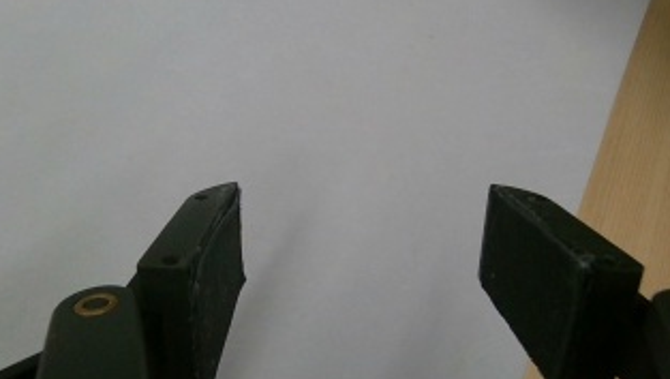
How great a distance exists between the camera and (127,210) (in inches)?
6.03

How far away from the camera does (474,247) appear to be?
0.19 meters

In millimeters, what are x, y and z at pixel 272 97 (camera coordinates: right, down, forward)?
(-25, -36, 186)

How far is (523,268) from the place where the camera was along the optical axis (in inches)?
3.54

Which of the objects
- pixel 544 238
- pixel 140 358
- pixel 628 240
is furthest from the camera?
pixel 628 240

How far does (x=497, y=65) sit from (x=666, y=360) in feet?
0.62

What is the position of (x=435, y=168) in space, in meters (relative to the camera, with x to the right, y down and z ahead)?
(0.042, -0.009, 0.196)

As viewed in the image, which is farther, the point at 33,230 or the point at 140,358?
the point at 33,230

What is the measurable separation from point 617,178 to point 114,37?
24.6 centimetres

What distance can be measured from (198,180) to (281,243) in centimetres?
3.7

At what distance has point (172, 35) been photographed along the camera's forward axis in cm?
18.4

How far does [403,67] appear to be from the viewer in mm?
212

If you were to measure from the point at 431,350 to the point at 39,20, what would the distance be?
0.616 ft

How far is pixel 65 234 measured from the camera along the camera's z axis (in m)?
0.14

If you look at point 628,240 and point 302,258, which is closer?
point 302,258

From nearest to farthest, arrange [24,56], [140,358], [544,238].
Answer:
[140,358], [544,238], [24,56]

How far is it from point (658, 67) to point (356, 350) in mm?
264

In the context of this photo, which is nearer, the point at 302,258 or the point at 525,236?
the point at 525,236

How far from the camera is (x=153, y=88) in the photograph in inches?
6.80

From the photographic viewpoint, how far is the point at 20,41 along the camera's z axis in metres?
0.17

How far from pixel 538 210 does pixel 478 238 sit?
0.10 metres

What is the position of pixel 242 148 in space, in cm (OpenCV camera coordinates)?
(-3.5, -1.5, 17.4)

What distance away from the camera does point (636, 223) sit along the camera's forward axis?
0.24 meters
